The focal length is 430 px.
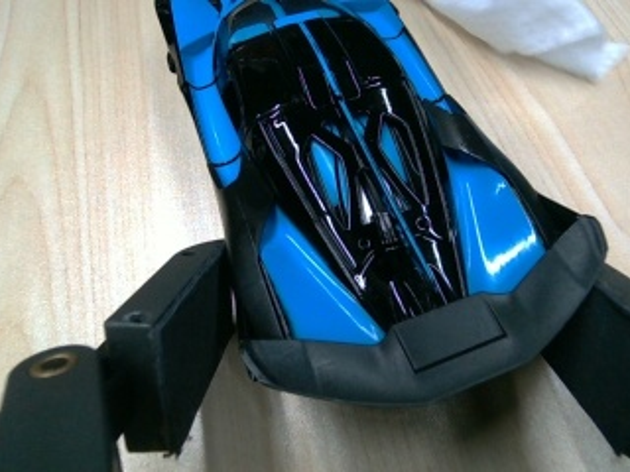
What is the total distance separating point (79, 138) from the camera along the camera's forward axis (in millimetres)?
134

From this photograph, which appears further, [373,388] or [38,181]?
[38,181]

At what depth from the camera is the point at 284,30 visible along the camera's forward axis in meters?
0.09

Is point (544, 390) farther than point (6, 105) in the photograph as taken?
No

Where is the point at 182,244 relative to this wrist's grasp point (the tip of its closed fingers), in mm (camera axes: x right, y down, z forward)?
(-50, -4, 4)

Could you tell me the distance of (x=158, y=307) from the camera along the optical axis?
0.215 feet

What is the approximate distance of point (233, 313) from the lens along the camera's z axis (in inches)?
3.58

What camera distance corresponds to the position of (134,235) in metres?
0.12

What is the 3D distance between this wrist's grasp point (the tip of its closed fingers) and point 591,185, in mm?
68

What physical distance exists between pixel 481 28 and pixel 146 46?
11.8 centimetres

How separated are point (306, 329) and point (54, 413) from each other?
0.04m

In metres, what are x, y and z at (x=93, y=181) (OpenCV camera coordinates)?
(-0.063, -0.016, 0.126)

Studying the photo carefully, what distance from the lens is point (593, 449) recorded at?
0.289ft

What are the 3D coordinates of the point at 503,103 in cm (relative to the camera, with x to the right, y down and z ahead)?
(6.0, -4.3, 13.4)

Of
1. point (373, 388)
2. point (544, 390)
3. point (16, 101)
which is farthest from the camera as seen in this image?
point (16, 101)

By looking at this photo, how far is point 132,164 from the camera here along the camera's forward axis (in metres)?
0.13

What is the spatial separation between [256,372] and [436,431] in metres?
0.05

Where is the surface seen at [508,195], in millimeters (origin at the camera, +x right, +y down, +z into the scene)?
(35, -7, 74)

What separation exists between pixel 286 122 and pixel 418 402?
0.178ft

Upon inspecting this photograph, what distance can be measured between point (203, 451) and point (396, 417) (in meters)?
0.04

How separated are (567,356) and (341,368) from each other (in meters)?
0.04

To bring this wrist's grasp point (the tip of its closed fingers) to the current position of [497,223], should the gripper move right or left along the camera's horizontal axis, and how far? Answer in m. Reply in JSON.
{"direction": "right", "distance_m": 0.017}

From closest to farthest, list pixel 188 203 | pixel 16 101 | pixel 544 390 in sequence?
pixel 544 390, pixel 188 203, pixel 16 101

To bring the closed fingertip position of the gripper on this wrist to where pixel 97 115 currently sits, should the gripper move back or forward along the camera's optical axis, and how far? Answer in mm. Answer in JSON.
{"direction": "forward", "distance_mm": 26}

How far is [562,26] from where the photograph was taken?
0.15 m

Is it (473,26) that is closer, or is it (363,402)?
(363,402)

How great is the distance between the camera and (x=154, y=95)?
0.14m
